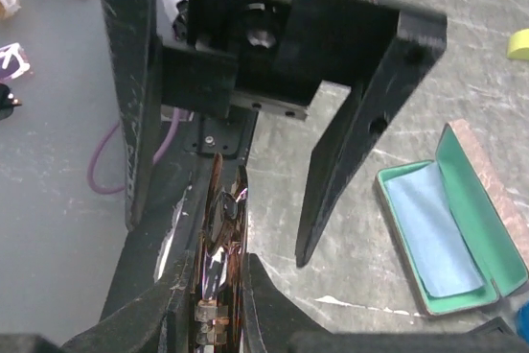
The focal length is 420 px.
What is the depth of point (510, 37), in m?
0.520
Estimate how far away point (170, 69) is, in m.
0.209
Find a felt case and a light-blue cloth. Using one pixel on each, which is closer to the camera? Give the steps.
Felt case: pixel (494, 226), depth ~ 35.2 cm
Light-blue cloth: pixel (437, 247), depth ~ 41.8 cm
Comparison: 35.2 < 41.8
Answer: felt case
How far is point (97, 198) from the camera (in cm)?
51.8
